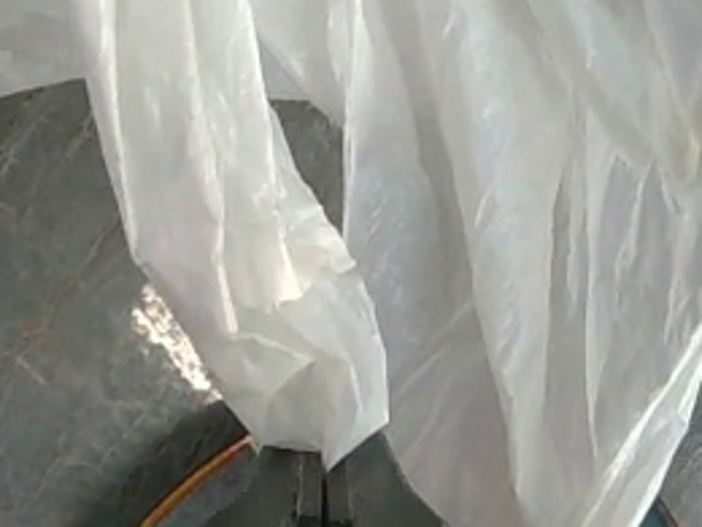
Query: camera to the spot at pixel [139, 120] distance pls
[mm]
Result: 124 millimeters
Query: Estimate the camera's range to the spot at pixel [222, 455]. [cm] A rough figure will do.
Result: 27 centimeters
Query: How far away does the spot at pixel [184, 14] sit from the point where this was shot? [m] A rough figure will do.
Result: 0.12 meters
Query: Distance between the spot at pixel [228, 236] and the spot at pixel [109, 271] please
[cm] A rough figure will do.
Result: 16 centimeters
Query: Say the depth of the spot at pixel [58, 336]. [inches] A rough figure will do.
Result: 11 inches
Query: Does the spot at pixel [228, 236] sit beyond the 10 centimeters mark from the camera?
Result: Yes
